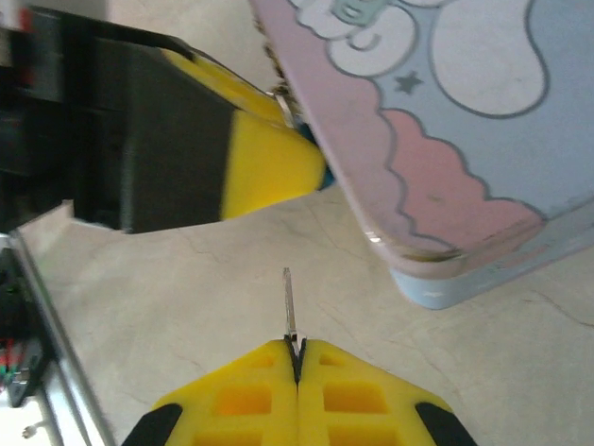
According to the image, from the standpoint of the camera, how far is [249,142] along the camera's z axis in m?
0.11

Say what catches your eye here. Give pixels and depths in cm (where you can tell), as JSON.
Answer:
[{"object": "key", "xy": [288, 302]}, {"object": "table", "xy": [182, 298], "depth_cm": 25.6}]

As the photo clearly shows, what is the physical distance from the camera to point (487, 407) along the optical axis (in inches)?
5.67

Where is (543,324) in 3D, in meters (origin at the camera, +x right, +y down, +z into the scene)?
(0.093, 0.038, 0.140)

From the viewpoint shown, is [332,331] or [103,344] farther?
[103,344]

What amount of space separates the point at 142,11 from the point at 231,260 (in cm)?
32.3

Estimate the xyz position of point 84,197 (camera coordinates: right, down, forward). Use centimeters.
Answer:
(-7.1, -0.9, 12.3)

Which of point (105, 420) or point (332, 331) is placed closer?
point (332, 331)

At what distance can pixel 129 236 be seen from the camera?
0.31 m

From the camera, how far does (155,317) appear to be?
26.8cm

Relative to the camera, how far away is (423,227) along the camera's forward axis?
71 mm

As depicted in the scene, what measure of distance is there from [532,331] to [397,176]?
0.11 metres

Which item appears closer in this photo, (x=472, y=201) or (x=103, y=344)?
(x=472, y=201)

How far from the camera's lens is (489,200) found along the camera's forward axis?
6.9 cm

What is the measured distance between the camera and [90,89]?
4.32 inches

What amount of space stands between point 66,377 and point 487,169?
14.61 inches

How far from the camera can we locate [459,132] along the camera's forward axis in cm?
7.6

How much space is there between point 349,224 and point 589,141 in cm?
13.3
